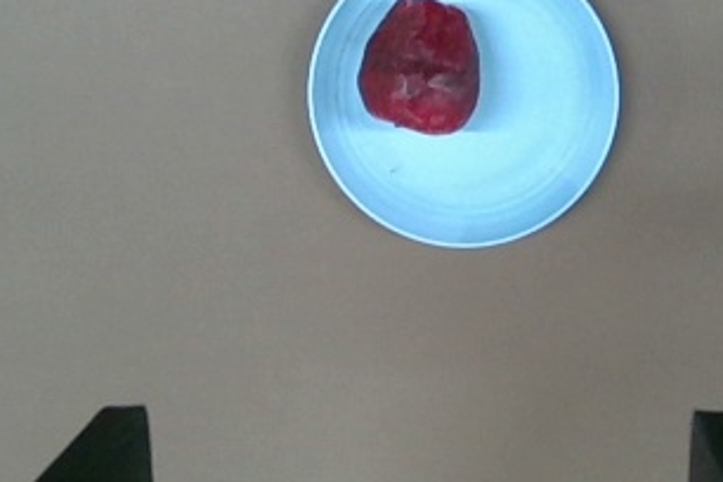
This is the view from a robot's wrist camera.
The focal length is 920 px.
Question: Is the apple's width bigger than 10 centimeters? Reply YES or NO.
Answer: NO

